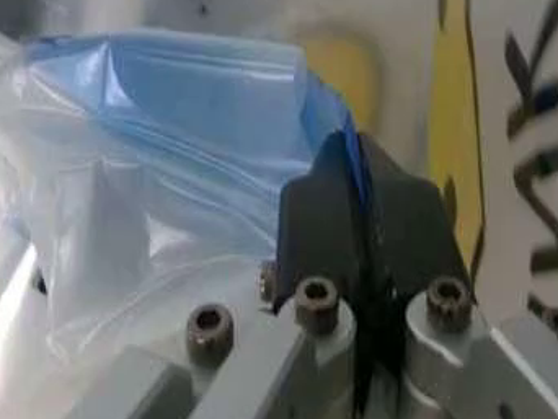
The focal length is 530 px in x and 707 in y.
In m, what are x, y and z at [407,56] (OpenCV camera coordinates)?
(0.070, -0.062, 0.282)

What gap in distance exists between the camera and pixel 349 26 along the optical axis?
263mm

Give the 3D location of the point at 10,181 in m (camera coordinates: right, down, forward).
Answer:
(-0.104, -0.008, 0.210)

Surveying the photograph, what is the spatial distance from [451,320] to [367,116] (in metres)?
0.204

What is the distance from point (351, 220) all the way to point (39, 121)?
0.446 ft

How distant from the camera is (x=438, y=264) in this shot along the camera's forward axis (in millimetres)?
97

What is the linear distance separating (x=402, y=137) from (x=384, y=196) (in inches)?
7.52

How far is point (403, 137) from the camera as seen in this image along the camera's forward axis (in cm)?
29.4

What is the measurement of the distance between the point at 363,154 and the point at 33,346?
0.544 ft

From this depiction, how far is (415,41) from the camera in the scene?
11.15 inches

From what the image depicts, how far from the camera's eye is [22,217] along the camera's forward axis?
21.3 cm

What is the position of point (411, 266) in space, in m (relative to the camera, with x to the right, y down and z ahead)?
(0.024, 0.008, 0.097)

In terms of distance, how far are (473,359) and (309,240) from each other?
1.38 inches

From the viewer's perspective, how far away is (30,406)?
0.764 ft

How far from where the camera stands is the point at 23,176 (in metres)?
0.206

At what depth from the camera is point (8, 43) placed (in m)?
0.198

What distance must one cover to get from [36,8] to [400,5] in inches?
6.85

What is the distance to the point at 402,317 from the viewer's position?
93 millimetres
